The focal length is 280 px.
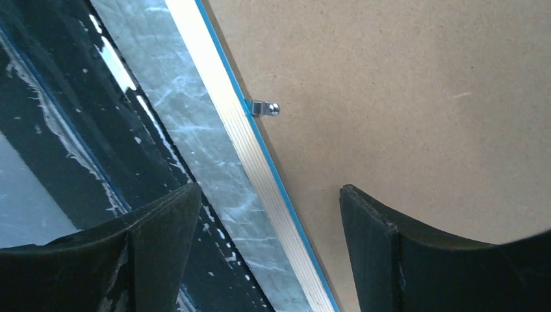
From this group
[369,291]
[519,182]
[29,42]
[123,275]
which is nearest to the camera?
[123,275]

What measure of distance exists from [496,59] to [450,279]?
0.133 metres

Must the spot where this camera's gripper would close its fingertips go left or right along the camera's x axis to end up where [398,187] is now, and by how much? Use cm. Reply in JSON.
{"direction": "right", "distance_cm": 7.6}

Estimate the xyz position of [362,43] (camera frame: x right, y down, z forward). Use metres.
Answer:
(0.042, -0.057, 0.144)

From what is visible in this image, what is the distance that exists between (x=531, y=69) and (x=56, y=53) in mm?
272

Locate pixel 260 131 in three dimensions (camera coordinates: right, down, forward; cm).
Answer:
(-1.2, -1.4, 16.8)

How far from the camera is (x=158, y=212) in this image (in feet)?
0.328

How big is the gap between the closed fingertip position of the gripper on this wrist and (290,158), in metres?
0.030

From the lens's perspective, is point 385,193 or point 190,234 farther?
point 385,193

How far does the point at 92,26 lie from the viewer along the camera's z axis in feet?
0.562

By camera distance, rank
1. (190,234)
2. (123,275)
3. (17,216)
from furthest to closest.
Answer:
(17,216), (190,234), (123,275)

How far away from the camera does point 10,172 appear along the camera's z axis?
219 mm

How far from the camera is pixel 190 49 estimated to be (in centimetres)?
15.0

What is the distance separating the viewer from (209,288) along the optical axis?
0.229 meters

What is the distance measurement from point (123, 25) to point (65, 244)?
14.5 cm

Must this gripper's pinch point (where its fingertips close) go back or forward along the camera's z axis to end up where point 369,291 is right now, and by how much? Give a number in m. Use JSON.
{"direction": "back", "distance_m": 0.049}

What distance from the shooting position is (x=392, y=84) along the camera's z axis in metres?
0.149

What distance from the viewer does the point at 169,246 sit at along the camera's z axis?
108 mm

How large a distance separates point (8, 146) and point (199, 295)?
18.6 cm

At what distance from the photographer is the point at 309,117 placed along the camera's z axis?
16.1 cm

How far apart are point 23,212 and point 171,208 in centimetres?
21.4

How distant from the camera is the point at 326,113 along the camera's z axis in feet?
0.521

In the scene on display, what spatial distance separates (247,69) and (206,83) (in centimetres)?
2.4

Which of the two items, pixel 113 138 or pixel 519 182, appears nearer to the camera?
pixel 519 182

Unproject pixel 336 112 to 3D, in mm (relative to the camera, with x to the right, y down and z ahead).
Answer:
(31, -23, 158)

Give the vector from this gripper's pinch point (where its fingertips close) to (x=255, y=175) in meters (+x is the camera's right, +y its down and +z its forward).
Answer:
(-0.009, -0.006, 0.019)
